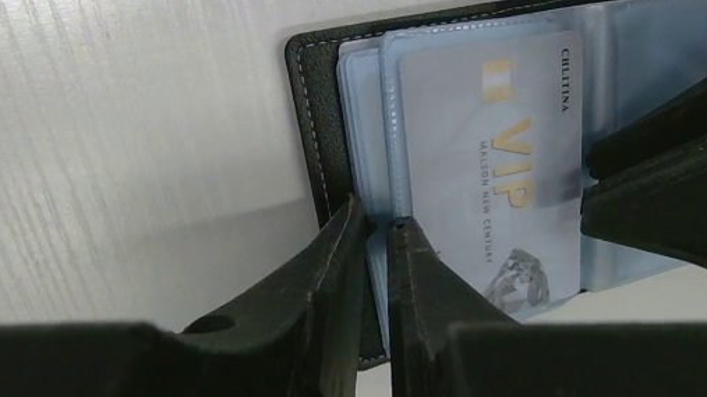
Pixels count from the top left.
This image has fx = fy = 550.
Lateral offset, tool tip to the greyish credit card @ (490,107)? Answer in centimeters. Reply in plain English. For the greyish credit card @ (490,107): 3.1 centimetres to the right.
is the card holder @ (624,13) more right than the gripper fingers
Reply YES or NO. YES
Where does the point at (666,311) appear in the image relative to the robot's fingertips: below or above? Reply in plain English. The point at (666,311) appears below the robot's fingertips in the image.
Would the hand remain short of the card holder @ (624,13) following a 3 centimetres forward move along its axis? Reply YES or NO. YES
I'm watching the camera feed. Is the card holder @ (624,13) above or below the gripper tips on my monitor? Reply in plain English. The card holder @ (624,13) appears above the gripper tips in the picture.
